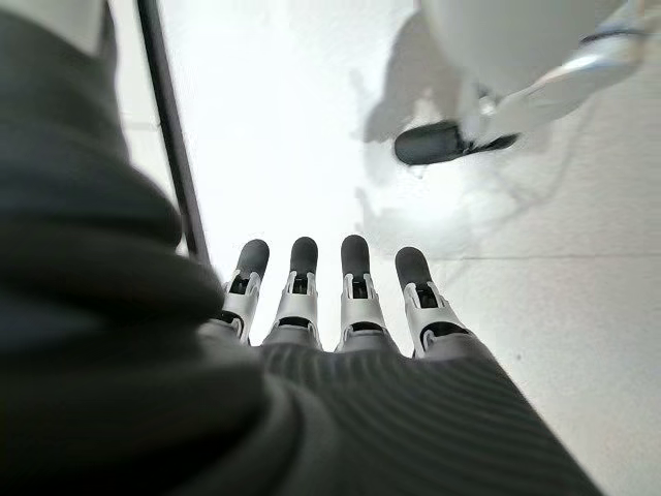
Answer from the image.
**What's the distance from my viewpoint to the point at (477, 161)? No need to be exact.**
The camera is 52 centimetres from the point at (477, 161).

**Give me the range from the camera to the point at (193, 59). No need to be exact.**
It's about 63 centimetres away.

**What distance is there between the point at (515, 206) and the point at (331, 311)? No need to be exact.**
It comes to 40 centimetres.

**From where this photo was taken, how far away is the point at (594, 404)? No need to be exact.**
56 centimetres from the camera.

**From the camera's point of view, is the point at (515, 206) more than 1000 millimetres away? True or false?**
False

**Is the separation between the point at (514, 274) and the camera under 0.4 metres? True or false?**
False

